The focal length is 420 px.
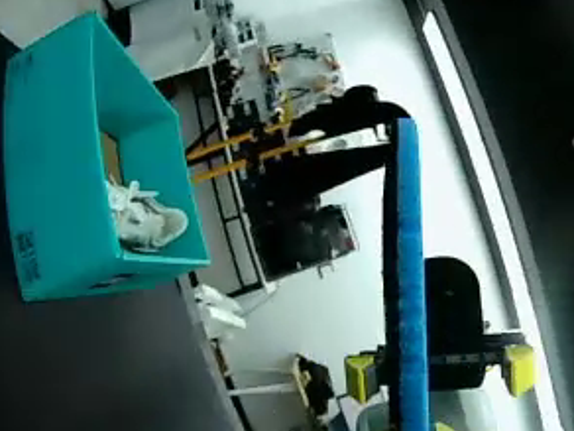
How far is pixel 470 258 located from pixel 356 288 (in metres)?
0.986

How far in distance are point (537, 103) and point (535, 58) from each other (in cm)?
42.5

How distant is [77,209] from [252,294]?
284.4 cm

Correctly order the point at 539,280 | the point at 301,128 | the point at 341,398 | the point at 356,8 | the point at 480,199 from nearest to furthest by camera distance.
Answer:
the point at 301,128 → the point at 539,280 → the point at 341,398 → the point at 480,199 → the point at 356,8

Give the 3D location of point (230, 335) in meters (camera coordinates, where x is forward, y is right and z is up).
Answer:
(3.131, -0.466, -0.900)

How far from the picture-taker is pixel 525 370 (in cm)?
19.9

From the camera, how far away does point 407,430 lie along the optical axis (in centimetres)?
7.8

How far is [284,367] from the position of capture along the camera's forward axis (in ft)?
10.052

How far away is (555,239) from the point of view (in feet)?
8.952

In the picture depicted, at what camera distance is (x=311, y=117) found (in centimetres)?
240.5

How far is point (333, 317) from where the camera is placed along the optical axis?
10.131 ft

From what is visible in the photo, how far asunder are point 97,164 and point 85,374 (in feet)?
0.819

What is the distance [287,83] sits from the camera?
135.13 inches

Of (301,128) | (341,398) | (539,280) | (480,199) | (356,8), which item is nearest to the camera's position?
(301,128)

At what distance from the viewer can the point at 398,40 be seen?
348.0 cm

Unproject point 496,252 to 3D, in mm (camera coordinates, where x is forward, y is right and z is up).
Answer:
(3096, 1710, -291)

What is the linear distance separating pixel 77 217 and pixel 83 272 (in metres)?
0.052

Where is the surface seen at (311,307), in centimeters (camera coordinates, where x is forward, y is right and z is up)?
(310.6, 17.6, -69.6)

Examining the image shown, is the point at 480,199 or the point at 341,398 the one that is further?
the point at 480,199

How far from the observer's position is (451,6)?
310.8 centimetres

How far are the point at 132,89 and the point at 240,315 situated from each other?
2.695m

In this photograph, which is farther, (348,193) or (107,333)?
(348,193)

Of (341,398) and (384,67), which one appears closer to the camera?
(341,398)
